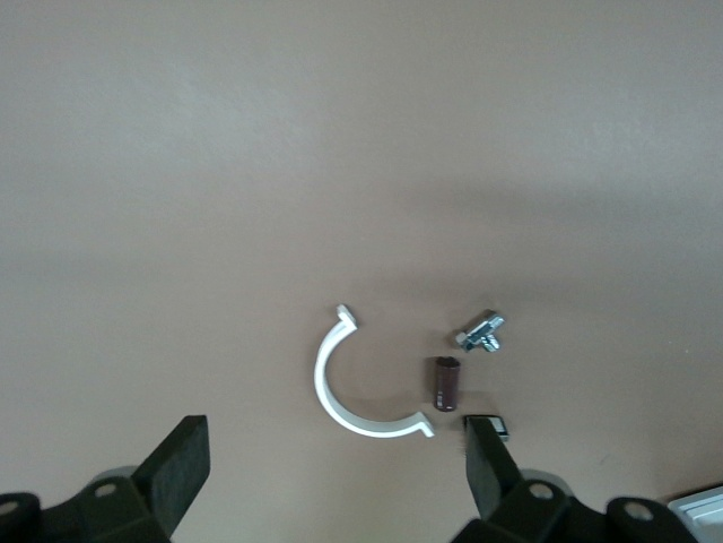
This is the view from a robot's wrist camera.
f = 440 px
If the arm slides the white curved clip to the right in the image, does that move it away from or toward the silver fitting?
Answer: toward
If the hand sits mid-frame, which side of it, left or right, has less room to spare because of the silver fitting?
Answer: right
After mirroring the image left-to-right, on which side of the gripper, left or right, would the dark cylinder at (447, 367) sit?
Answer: left
